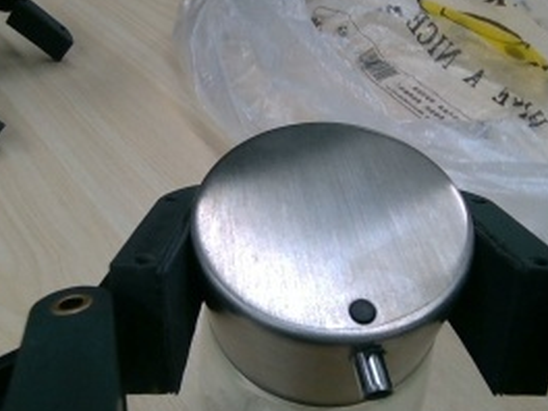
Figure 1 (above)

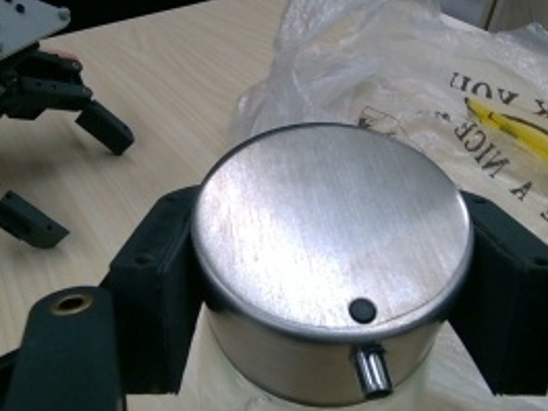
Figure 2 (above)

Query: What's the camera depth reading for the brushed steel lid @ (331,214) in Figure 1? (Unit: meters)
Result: 0.072
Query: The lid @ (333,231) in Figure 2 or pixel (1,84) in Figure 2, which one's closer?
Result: lid @ (333,231) in Figure 2
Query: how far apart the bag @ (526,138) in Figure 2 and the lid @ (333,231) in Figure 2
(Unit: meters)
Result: 0.335
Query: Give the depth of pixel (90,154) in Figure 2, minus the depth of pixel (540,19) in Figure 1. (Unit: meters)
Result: 0.050
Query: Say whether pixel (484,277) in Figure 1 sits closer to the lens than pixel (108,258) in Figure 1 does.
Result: Yes
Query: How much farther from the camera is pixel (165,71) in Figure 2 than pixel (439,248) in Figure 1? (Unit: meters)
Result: 0.367
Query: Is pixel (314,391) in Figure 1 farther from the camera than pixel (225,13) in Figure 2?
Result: No
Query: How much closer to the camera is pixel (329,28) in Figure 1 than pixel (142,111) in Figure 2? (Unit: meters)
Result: 0.057
